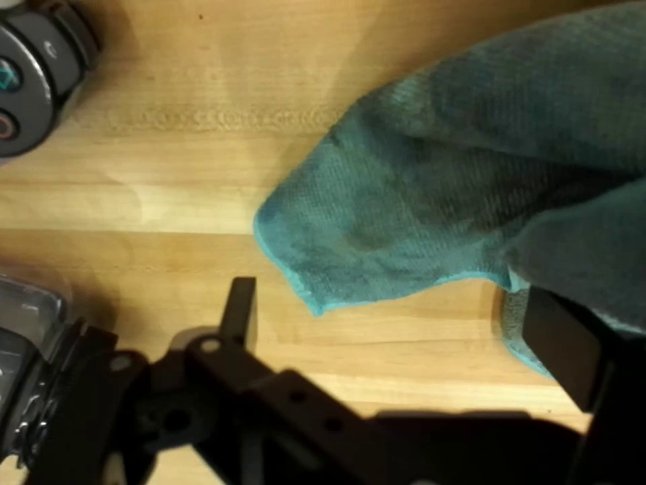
Operator: Which is the closer of the two, the spot at pixel (326, 156) or the spot at pixel (47, 402)?
Robot: The spot at pixel (326, 156)
Operator: Which is the closer of the two, the spot at pixel (523, 382) or the spot at pixel (25, 345)?
Robot: The spot at pixel (25, 345)
Operator: Which is the closer of the two, the spot at pixel (465, 442) or the spot at pixel (421, 48)?
Robot: The spot at pixel (465, 442)
Operator: How far apart are the spot at pixel (465, 442) and the spot at pixel (326, 156) in real space, point to point?
Robot: 119 millimetres
Operator: How far would I have to move to get from the spot at pixel (25, 345) to the spot at pixel (47, 402) in a straight line?
Robot: 27 millimetres
Operator: how far is the spot at pixel (346, 374) from the spot at pixel (421, 48) in real life
Robot: 188 millimetres
Operator: How far does the camera sit from the spot at pixel (346, 374)?
Robot: 293 millimetres
